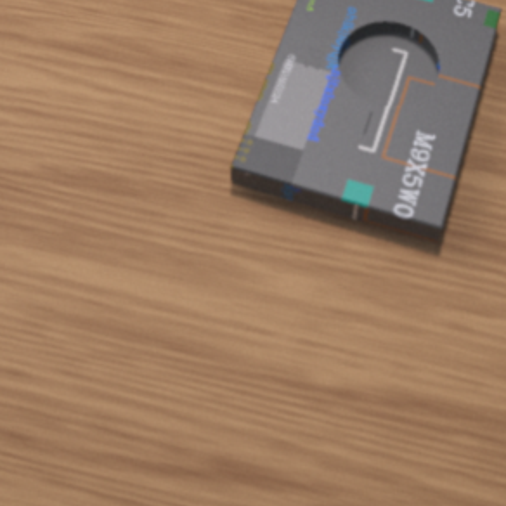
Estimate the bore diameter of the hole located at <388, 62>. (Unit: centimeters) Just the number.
2.8
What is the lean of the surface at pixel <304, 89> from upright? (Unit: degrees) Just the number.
90
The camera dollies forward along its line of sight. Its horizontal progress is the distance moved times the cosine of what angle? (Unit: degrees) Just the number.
66
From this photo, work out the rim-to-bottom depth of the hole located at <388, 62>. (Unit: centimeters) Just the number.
0.5
